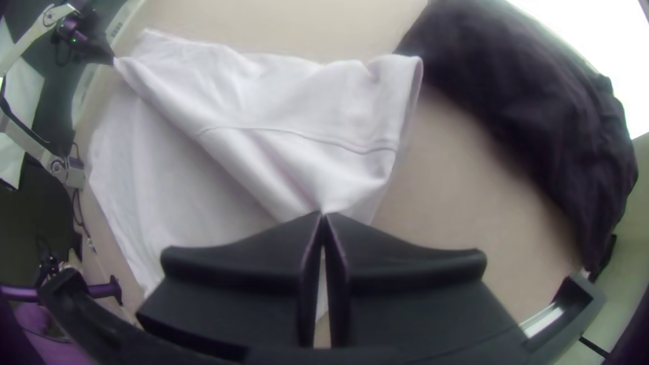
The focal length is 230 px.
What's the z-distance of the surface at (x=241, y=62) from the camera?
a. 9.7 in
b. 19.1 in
a. 9.7 in
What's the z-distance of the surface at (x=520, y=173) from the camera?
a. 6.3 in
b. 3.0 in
a. 6.3 in
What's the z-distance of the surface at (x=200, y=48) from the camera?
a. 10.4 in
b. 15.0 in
a. 10.4 in
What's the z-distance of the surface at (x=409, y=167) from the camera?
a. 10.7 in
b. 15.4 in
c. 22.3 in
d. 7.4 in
d. 7.4 in
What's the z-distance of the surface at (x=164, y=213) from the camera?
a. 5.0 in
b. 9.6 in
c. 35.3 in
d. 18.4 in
b. 9.6 in
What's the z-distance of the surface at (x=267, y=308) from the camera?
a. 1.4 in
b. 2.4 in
a. 1.4 in
